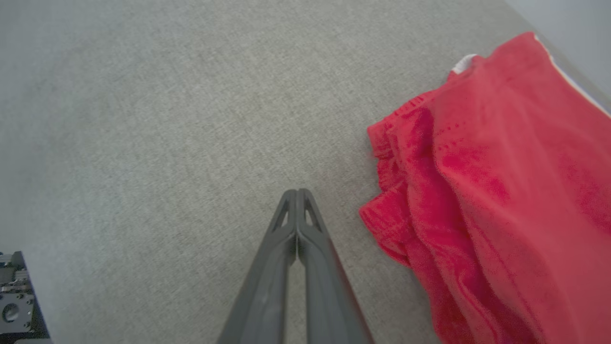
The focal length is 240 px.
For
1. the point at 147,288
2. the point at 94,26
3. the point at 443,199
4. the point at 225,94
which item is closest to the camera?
the point at 443,199

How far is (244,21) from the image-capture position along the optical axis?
0.545 ft

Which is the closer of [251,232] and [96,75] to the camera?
[251,232]

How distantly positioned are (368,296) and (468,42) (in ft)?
0.645

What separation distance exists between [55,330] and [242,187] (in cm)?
13.7

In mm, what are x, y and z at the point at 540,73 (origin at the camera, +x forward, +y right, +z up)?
(110, 118, 58)

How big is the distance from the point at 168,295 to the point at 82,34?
21.4cm

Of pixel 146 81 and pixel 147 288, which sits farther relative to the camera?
pixel 146 81

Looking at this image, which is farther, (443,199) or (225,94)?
(225,94)

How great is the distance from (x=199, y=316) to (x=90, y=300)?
0.069 m

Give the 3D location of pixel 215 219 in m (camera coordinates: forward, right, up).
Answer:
(0.132, -0.052, -0.017)

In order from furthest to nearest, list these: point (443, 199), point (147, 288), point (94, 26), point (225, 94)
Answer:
point (94, 26) > point (225, 94) > point (147, 288) > point (443, 199)

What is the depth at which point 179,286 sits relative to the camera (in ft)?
0.411

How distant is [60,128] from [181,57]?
0.100 metres

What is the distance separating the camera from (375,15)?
0.171 m

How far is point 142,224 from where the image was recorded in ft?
0.440

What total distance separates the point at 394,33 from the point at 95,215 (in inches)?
9.27

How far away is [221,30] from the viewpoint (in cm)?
16.4

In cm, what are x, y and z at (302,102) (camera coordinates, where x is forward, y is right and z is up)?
(14.8, -0.2, 5.6)

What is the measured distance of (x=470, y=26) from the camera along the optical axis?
6.95 inches

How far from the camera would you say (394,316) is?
0.117 meters

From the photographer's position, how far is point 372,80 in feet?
0.502

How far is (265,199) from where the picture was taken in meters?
0.133
